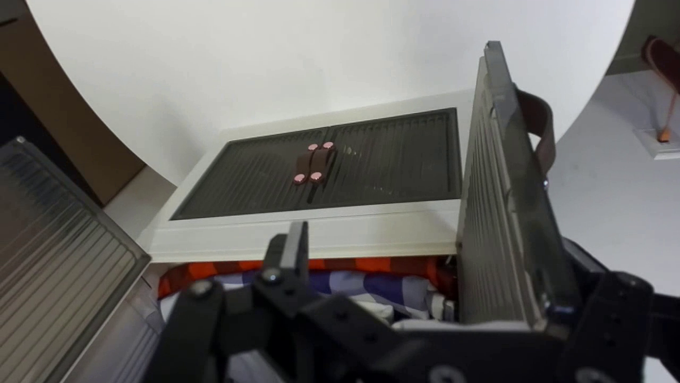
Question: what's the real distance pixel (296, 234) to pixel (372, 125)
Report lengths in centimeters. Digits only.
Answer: 48.7

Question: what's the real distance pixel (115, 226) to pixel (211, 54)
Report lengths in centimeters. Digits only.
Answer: 34.1

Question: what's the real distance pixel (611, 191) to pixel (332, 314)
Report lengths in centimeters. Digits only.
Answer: 87.4

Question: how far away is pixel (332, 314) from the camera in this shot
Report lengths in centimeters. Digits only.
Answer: 9.3

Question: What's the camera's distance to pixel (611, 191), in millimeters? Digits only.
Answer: 777

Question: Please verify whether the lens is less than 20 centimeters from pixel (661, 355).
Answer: yes

